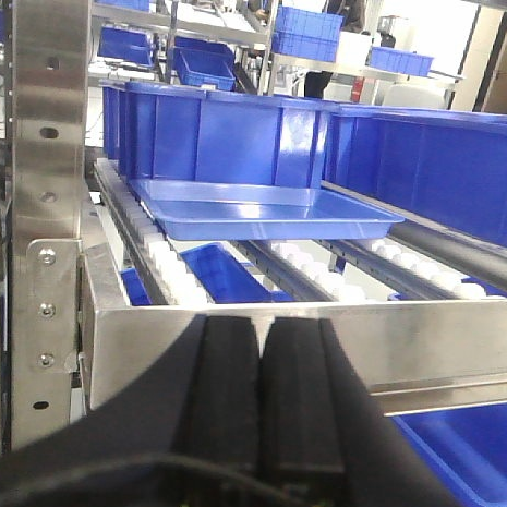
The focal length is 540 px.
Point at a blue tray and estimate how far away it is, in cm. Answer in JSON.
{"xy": [193, 209], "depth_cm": 76.1}
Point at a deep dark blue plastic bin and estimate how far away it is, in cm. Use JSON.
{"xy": [506, 460], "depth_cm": 100.9}
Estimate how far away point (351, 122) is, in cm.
99.1
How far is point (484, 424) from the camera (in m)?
1.10
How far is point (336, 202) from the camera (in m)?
0.87
